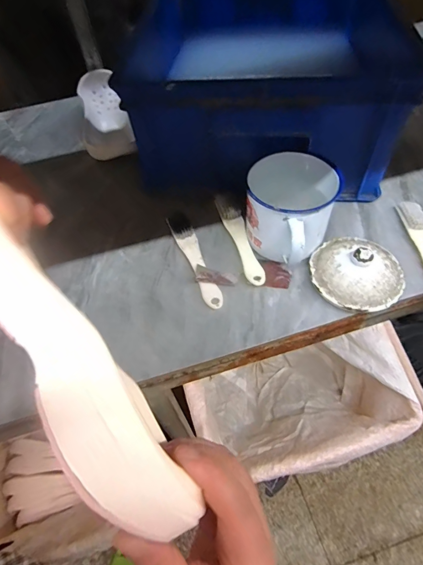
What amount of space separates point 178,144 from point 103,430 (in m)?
0.363

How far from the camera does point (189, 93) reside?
374 mm

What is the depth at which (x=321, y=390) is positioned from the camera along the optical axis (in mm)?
1017

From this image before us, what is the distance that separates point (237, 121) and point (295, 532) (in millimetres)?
1165

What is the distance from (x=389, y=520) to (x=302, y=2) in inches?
53.77

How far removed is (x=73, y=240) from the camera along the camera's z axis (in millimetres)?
480

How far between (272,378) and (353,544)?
0.510m

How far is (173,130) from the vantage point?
420 millimetres

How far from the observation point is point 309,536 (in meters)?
1.057

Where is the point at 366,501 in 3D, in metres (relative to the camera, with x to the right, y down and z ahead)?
(0.477, 0.671, 1.105)

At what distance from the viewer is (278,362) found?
1114 millimetres

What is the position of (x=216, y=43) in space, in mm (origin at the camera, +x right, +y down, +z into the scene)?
(9, -489, 688)

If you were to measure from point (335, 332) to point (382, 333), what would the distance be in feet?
1.553

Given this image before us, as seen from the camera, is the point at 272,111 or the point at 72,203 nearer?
the point at 272,111

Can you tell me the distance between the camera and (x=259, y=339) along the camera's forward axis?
0.383m

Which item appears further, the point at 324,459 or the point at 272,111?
the point at 324,459

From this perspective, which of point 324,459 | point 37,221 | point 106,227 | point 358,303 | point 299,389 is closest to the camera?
point 37,221

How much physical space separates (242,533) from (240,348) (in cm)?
21.5

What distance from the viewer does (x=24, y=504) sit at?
0.968 m

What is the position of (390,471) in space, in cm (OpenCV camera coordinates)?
(57.0, 60.0, 114.4)

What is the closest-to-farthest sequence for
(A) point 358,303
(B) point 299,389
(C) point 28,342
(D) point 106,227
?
(C) point 28,342 < (A) point 358,303 < (D) point 106,227 < (B) point 299,389

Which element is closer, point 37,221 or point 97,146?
point 37,221

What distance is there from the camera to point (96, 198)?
1.734 feet
